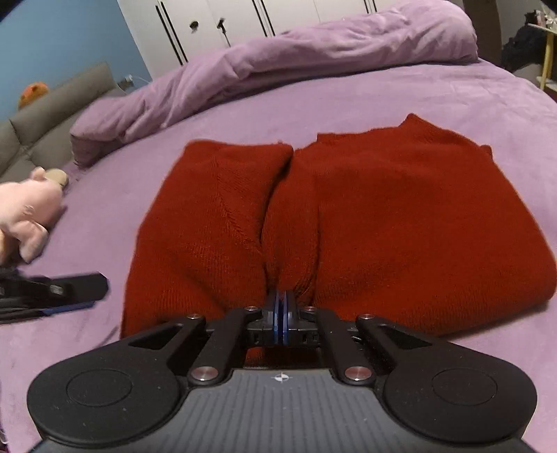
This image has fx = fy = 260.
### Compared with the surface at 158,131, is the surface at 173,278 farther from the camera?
No.

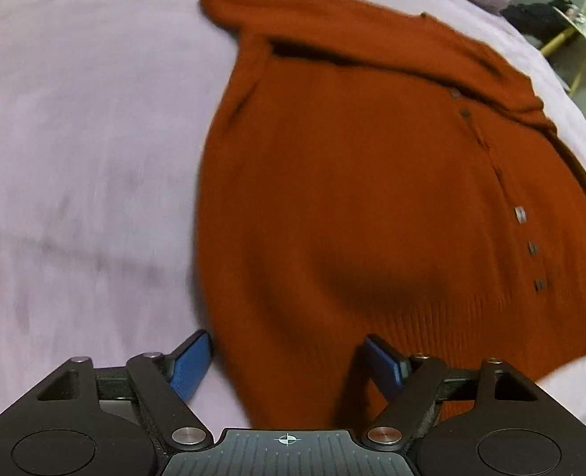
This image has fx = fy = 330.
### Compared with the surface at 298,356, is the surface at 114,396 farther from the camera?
No.

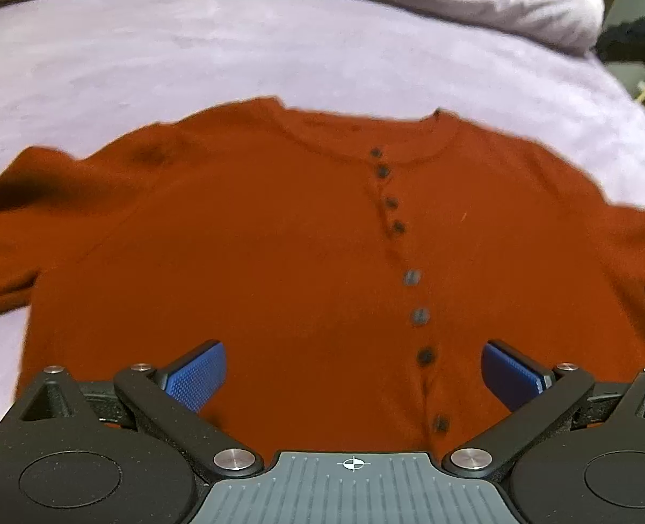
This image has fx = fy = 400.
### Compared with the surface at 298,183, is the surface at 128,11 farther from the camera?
Yes.

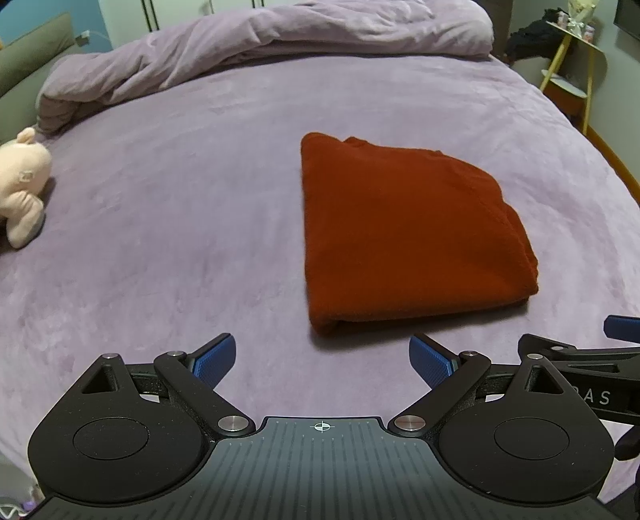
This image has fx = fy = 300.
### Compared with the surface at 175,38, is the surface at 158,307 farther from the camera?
No.

